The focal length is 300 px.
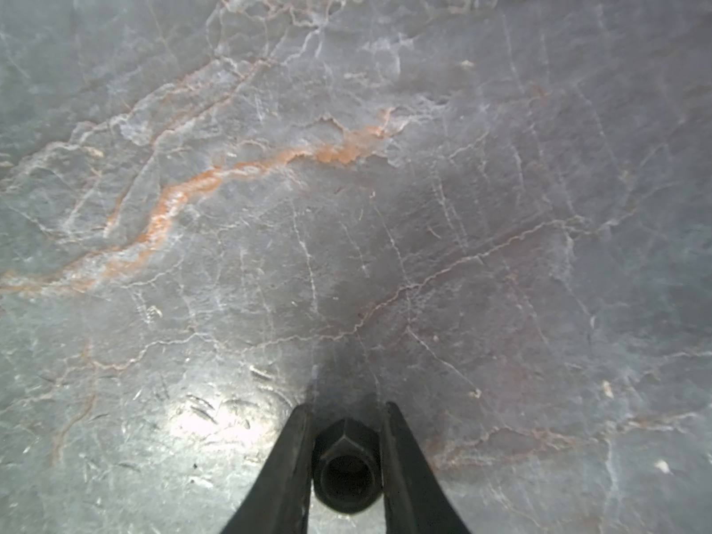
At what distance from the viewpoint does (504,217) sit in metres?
0.09

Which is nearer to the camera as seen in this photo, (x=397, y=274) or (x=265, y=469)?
(x=265, y=469)

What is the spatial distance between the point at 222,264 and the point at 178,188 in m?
0.03

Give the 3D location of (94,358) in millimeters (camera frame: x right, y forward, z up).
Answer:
(-88, 99, -29)

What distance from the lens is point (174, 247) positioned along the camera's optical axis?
0.311ft

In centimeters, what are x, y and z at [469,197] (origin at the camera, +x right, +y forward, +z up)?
(3.5, 9.2, 2.0)

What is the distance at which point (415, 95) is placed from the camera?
0.09m

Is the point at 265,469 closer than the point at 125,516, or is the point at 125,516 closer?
the point at 265,469

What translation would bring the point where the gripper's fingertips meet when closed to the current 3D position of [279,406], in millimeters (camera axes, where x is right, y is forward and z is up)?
(-22, 4, 4)

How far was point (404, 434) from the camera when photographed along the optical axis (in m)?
0.08

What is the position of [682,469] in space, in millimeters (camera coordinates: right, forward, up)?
(103, 100, -60)

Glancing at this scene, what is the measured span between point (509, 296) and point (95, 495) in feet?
0.51

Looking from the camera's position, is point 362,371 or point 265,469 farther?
point 362,371

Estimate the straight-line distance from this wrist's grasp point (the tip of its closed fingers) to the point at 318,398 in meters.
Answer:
0.01

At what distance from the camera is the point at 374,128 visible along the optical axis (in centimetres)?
9.0

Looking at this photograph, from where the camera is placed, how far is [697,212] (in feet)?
0.30

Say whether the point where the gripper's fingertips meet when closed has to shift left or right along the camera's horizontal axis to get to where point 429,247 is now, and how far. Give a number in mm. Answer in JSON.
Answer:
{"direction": "right", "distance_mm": 26}

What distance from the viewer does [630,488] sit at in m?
0.10

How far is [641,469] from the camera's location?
0.10 metres

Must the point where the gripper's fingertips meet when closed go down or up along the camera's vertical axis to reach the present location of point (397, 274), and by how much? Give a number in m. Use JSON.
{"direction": "up", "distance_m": 0.045}

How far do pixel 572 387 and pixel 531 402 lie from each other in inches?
0.52

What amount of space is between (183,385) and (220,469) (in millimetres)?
30

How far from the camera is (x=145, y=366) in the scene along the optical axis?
0.10 m

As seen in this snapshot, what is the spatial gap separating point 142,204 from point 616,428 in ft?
0.54
